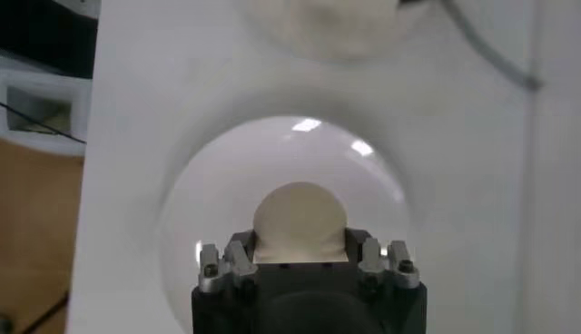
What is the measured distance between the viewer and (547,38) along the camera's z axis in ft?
1.416

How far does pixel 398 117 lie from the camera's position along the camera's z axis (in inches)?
16.15

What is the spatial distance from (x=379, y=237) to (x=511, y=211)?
0.668 ft

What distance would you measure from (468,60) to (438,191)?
0.632 ft

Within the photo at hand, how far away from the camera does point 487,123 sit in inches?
16.69

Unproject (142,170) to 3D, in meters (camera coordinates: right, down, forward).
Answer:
(-0.186, -0.003, 0.371)

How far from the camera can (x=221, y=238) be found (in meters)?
0.374

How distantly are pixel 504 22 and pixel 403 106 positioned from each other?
20.2cm

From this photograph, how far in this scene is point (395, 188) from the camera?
1.271ft

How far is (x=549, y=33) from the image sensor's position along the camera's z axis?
43.2 cm

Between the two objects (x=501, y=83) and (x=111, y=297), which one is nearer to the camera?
(x=111, y=297)

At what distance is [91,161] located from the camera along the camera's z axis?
365mm

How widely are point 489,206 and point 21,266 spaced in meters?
1.408

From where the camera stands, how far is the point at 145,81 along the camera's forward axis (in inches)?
14.77

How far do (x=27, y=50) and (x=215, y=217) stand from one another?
0.718 metres

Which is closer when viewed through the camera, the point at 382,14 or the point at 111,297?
the point at 111,297

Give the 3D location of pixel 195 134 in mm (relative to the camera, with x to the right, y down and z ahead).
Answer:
(-123, -48, 380)

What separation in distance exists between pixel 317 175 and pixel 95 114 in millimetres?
287

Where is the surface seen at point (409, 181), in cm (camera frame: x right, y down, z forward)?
(16.1, 1.2, 40.9)

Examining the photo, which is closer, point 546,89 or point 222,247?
point 222,247

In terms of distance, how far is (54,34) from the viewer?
74.1 cm
